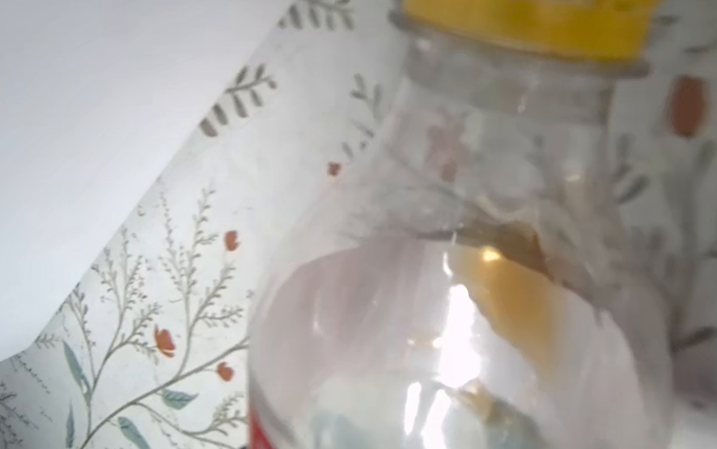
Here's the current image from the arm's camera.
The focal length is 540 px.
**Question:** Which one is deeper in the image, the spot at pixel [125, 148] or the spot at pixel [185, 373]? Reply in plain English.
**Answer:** Of the pair the spot at pixel [185, 373] and the spot at pixel [125, 148], the one farther out is the spot at pixel [185, 373].

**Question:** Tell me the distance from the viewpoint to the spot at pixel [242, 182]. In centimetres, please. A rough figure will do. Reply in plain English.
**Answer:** The spot at pixel [242, 182] appears at a camera distance of 16 cm.

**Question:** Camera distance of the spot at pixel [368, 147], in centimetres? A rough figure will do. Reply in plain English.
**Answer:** Seen from the camera, the spot at pixel [368, 147] lies at a depth of 13 cm.

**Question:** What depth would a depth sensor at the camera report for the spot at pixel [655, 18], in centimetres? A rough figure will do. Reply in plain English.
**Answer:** The spot at pixel [655, 18] is at a depth of 8 cm.

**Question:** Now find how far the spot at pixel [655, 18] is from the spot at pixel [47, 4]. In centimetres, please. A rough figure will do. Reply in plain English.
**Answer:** distance from the spot at pixel [47, 4] to the spot at pixel [655, 18] is roughly 9 cm

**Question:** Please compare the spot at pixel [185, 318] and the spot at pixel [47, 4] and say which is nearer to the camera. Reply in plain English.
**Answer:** Between the spot at pixel [185, 318] and the spot at pixel [47, 4], the one closer to the camera is the spot at pixel [47, 4].

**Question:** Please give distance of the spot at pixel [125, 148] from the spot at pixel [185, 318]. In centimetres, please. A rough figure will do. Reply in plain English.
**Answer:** Taking depth into account, the spot at pixel [125, 148] and the spot at pixel [185, 318] are 7 cm apart.

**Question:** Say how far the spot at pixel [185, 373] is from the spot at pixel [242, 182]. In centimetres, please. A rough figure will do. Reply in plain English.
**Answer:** The spot at pixel [242, 182] lies at a distance from the spot at pixel [185, 373] of about 8 cm.

